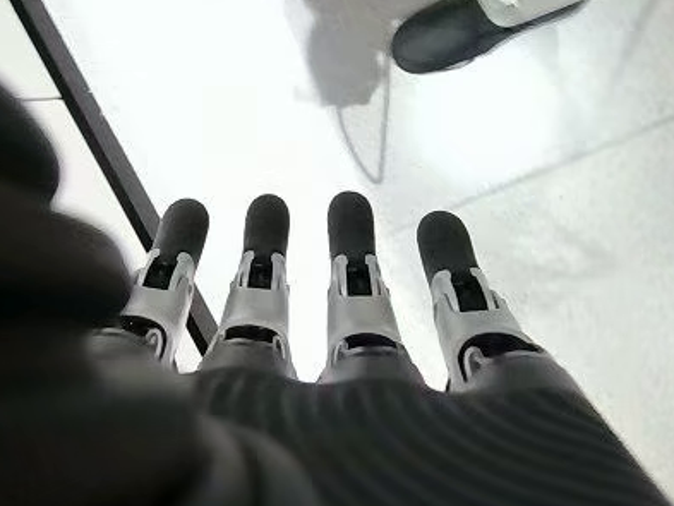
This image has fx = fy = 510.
### camera to the surface at (604, 259) distance pls
Give it in centimetres. Reply in plain English.
The surface at (604, 259) sits about 58.1 cm away.

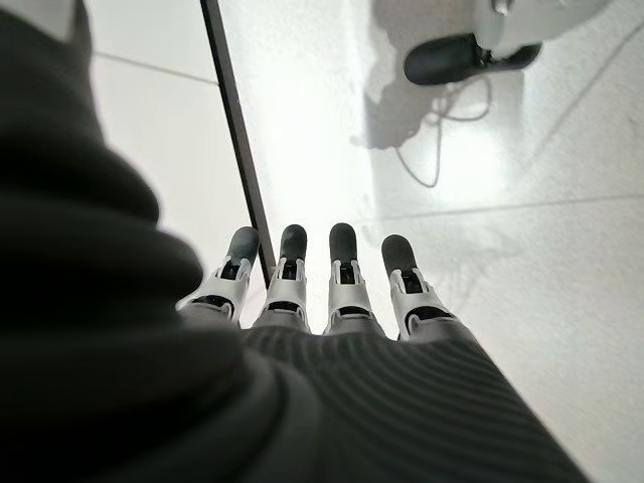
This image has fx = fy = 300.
### camera to the surface at (566, 356) distance pls
Give it in centimetres. Reply in plain English.
The surface at (566, 356) sits about 52.8 cm away.

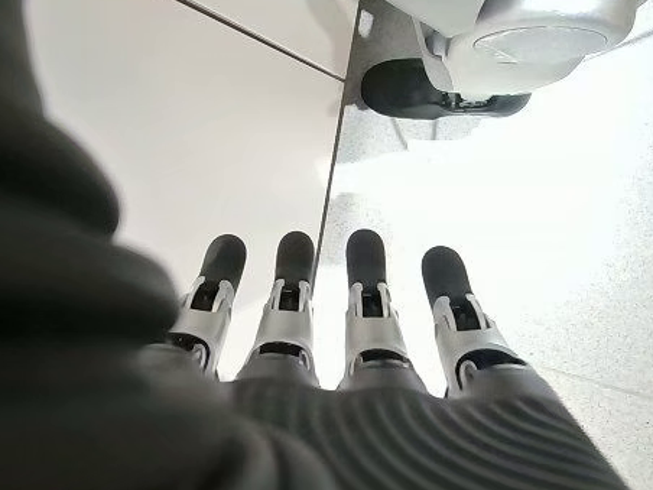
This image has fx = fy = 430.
### camera to the surface at (376, 127) distance pls
Give it in centimetres. Reply in plain English.
The surface at (376, 127) sits about 56.8 cm away.

